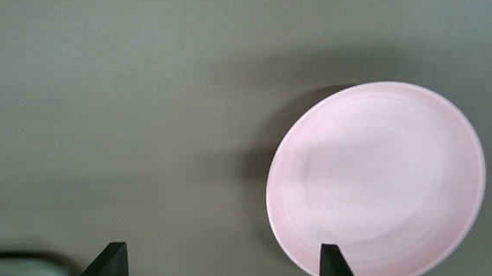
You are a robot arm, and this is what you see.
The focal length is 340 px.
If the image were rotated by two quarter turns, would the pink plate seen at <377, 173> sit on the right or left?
left
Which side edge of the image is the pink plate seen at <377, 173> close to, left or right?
right
